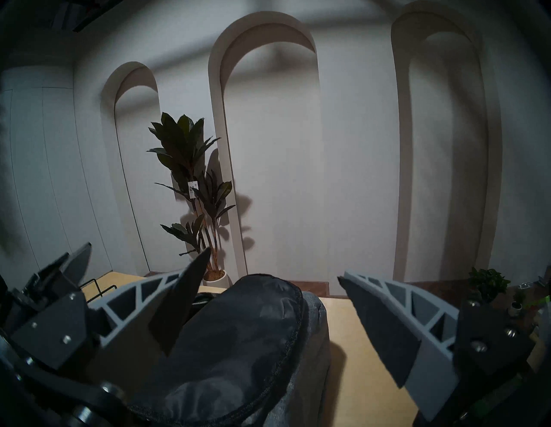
* **nearer item, the point at <213, 158> vs the point at <308, 338>:** the point at <308, 338>
* **Distance (the point at <157, 239>, the point at <300, 157>):** 6 ft
* **closer one (the point at <157, 239>, the point at <219, 101>):** the point at <219, 101>
